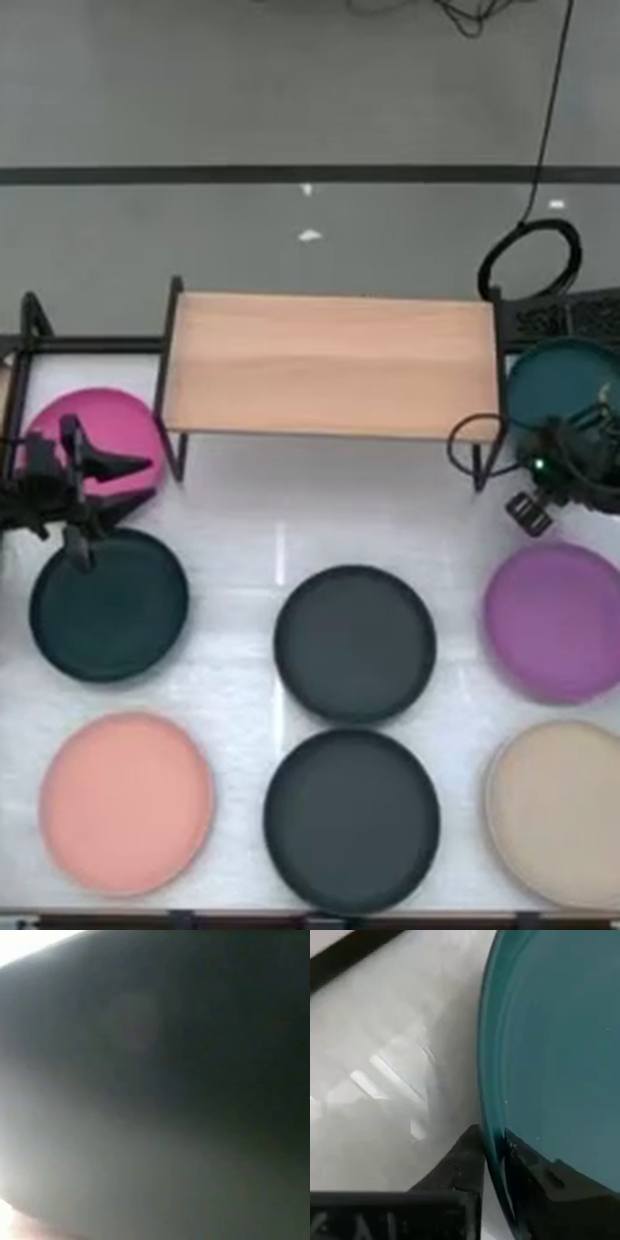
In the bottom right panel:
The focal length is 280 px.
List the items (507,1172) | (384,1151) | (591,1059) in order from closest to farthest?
(507,1172) → (384,1151) → (591,1059)

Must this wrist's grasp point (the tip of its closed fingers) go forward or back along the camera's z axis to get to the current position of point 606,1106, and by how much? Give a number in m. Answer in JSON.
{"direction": "forward", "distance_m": 0.029}

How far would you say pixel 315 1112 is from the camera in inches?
4.05

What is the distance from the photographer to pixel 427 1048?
0.12 metres

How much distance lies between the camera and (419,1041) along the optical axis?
119 millimetres

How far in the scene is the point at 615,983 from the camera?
0.472 feet

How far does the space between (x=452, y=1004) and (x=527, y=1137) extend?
0.07 meters

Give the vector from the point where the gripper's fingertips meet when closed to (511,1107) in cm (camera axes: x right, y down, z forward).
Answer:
(1.1, -0.9, 0.9)

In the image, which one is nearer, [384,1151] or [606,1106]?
[384,1151]

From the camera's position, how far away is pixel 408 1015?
0.390 ft

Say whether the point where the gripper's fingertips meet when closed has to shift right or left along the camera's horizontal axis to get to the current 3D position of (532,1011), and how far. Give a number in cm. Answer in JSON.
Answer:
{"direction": "right", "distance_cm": 2.2}

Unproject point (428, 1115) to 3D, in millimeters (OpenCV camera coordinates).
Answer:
(-15, 13, 116)

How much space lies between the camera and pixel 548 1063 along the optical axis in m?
0.13

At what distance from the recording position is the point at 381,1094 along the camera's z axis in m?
0.11

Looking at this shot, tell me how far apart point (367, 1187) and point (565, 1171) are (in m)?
0.07

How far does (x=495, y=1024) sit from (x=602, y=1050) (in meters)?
0.06

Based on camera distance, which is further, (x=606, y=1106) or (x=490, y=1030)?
(x=606, y=1106)

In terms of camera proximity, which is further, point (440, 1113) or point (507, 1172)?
point (440, 1113)

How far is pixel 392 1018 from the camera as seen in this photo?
0.381 feet

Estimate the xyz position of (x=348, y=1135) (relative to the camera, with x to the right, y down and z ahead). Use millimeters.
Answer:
(-45, 19, 105)

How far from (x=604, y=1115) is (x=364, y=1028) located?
11.8cm

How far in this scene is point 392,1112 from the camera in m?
0.11

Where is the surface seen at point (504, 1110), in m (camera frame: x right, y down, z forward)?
(0.017, 0.011, 0.117)

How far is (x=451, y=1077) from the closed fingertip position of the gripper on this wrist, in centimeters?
2.9

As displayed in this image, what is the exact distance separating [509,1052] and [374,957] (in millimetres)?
71

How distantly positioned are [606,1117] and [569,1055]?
36mm

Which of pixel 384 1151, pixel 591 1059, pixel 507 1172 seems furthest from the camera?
pixel 591 1059
